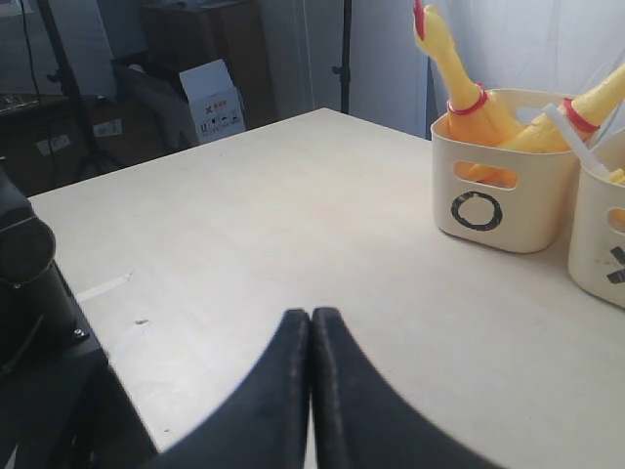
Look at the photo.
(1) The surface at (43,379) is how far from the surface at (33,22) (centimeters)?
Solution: 184.9 cm
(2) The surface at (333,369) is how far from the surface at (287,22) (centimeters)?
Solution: 202.9 cm
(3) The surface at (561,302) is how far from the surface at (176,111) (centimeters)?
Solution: 162.2 cm
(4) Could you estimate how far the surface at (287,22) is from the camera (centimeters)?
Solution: 194.9 cm
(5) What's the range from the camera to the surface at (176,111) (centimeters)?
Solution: 185.9 cm
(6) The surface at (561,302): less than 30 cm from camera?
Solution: No
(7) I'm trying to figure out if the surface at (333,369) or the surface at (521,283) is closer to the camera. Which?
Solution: The surface at (333,369)
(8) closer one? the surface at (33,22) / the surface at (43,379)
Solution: The surface at (43,379)
